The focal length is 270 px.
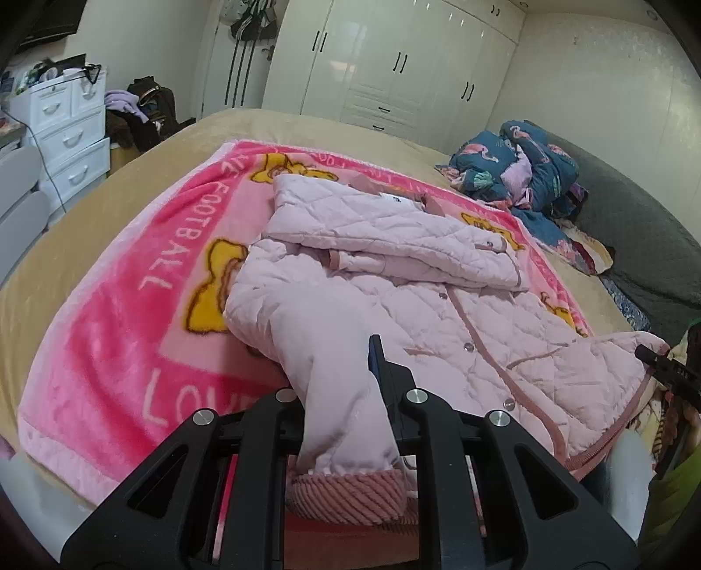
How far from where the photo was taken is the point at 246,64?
2212mm

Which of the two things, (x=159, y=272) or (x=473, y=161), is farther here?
(x=473, y=161)

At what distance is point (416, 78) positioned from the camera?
6.918 feet

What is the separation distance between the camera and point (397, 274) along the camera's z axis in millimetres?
384

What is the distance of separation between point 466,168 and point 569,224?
2.644ft

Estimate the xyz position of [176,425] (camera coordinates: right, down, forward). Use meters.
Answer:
(-0.147, 0.123, 0.168)

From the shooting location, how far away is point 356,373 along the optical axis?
0.083m

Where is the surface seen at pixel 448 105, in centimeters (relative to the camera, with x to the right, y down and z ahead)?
(105.2, -185.3, 231.5)

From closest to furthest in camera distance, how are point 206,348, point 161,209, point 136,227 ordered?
point 206,348 < point 136,227 < point 161,209

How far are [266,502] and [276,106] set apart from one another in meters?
2.840

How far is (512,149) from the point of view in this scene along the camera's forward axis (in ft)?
3.679

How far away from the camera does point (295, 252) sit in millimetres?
356

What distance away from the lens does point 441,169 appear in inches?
47.98

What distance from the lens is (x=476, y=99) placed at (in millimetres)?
2253

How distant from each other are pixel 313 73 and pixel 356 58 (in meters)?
0.440

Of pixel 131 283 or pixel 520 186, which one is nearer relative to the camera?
pixel 131 283

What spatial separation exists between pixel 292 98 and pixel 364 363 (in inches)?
109.36
